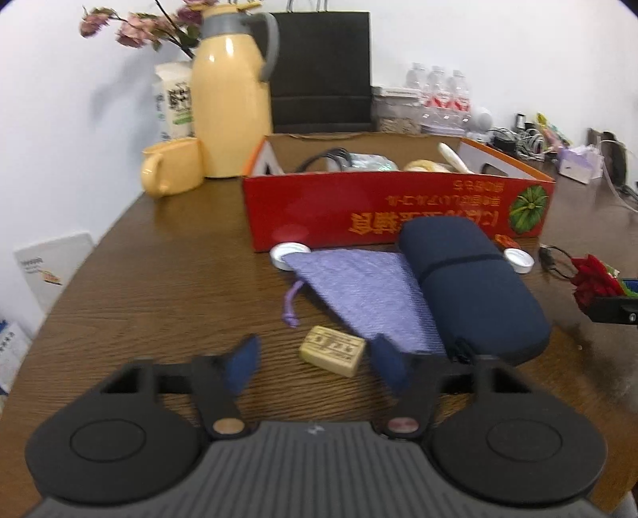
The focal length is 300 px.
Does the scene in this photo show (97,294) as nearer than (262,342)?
No

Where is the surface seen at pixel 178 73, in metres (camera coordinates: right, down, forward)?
(-0.261, -0.365, 0.431)

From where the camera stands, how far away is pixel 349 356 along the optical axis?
154mm

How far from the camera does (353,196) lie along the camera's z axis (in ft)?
0.780

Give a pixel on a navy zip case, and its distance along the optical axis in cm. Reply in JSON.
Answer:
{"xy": [471, 295], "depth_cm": 15.3}

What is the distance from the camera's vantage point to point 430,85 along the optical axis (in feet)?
2.116

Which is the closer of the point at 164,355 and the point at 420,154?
the point at 164,355

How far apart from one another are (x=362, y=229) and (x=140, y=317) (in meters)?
0.198

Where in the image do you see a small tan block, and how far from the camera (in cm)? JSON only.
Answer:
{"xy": [333, 351], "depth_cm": 15.7}

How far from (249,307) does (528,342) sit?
7.07 inches

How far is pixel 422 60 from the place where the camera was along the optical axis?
2.041ft

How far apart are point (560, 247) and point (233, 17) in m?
0.581

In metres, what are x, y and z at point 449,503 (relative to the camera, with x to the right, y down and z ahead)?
(0.023, 0.040, 0.035)

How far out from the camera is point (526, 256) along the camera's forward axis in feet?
0.762

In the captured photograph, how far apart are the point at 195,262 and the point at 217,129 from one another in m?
0.279

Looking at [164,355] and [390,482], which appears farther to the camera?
[164,355]

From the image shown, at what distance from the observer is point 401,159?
1.462ft

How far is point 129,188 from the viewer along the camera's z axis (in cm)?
67.8

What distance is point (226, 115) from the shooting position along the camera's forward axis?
41.7 centimetres
